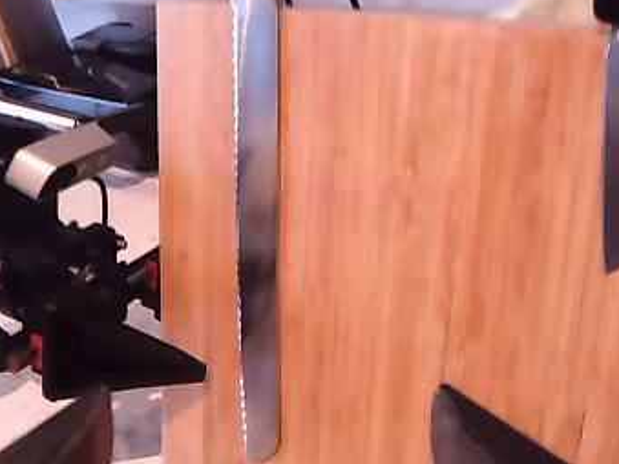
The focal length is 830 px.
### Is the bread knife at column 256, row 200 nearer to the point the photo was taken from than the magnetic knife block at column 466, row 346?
No.

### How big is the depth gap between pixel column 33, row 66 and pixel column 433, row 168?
Around 68.4 centimetres deeper.

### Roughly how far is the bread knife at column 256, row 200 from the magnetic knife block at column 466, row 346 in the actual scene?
Close to 11.3 centimetres.

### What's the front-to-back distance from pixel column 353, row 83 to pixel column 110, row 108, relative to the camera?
Just about 48.0 centimetres.

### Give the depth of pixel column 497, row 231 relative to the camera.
I'd estimate 30.2 centimetres.

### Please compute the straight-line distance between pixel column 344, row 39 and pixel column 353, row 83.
It comes to 1.7 centimetres.

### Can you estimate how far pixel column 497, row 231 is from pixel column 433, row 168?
Somewhere around 3.3 centimetres.

